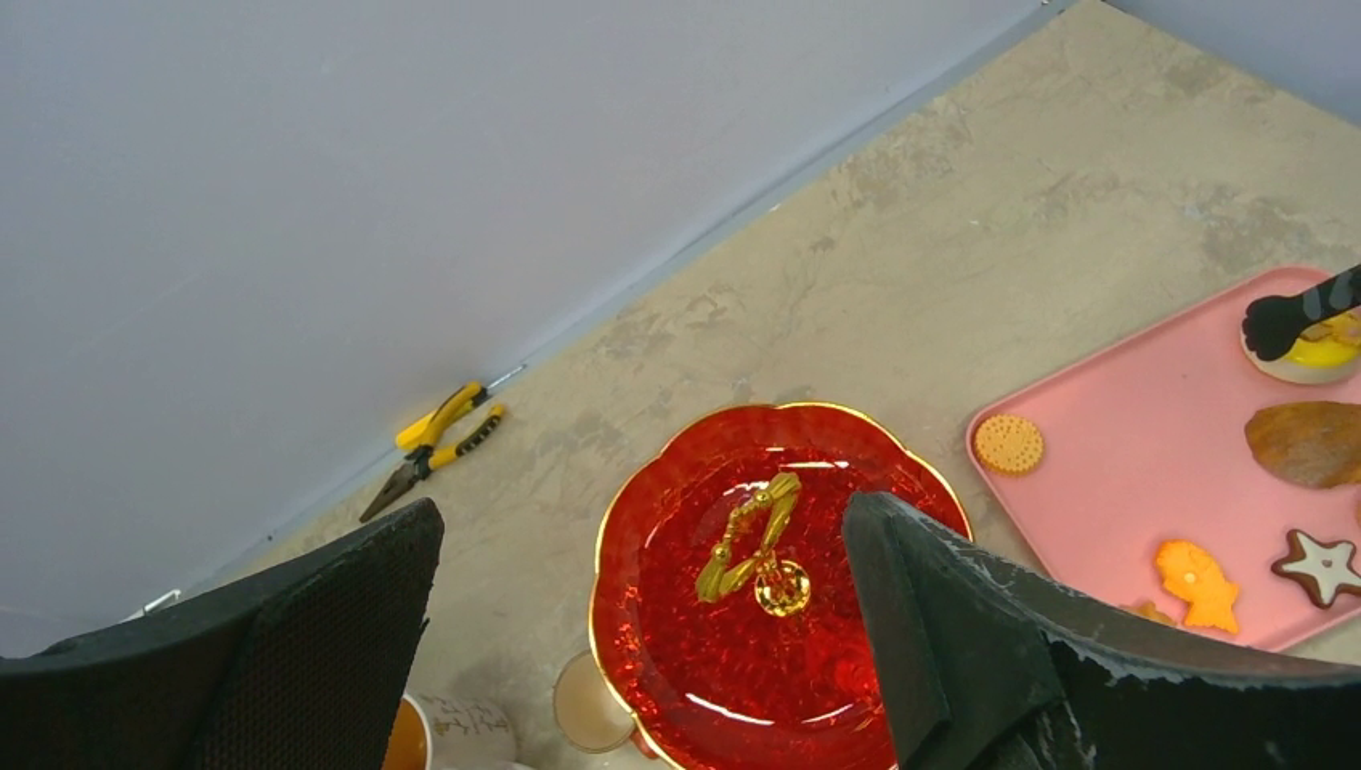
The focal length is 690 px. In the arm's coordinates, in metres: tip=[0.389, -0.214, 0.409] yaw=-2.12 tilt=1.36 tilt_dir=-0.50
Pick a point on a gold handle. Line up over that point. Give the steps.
Gold handle: at (748, 538)
Where the gripper would land: (762, 640)
Offset right in the picture ≈ -0.003 m
Offset up in the picture ≈ 0.041 m
Picture right, in the arm's axes = (cos(yaw), sin(yaw)) = (cos(-2.12), sin(-2.12)) = (-0.522, -0.853)
Picture up, in the arm's axes = (-sin(yaw), cos(yaw)) = (0.853, -0.522)
Move = offset right · picture right + offset up · picture up = -0.003 · (-0.522, -0.853) + 0.041 · (0.853, -0.522) = (0.037, -0.019) m
Target = tip + move = (0.389, -0.214) + (0.037, -0.019) = (0.426, -0.233) m
Distance to move = √(0.037² + (-0.019)²) = 0.042 m
Already lined up (within 0.02 m)? 0.042 ≥ 0.02, so no
